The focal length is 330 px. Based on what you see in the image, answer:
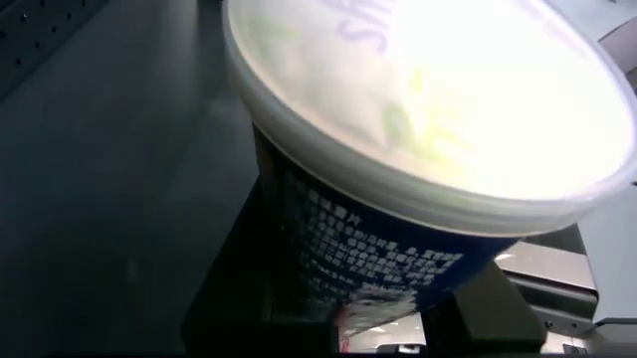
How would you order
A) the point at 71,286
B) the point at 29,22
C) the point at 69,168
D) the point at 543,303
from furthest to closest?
the point at 543,303 > the point at 29,22 > the point at 69,168 > the point at 71,286

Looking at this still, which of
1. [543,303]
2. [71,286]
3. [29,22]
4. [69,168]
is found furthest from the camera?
[543,303]

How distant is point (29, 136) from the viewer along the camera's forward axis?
24.9cm

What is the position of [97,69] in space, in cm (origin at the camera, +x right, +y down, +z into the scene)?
(-20.4, -10.8, 30.1)

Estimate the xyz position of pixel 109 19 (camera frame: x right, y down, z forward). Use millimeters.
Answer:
(-221, -177, 344)

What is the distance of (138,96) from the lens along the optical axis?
0.290m

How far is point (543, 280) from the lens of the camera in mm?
404

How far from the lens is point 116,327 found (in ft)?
0.629

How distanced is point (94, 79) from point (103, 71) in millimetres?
12

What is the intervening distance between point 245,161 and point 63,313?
15.2cm

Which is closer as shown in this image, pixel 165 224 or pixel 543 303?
pixel 165 224

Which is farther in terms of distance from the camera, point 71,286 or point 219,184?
point 219,184

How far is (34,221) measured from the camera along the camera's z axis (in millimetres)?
215

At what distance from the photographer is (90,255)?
21.0 centimetres

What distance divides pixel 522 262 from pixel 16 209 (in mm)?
506

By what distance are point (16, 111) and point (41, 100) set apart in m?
0.019

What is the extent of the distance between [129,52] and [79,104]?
0.263ft

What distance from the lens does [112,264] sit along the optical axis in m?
0.210

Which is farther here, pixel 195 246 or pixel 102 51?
pixel 102 51

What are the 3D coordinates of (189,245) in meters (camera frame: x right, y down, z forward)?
(-0.088, 0.041, 0.225)

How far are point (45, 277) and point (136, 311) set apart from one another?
6.0 centimetres

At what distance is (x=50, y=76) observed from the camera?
0.287m

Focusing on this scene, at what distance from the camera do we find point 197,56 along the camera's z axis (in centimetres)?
33.2
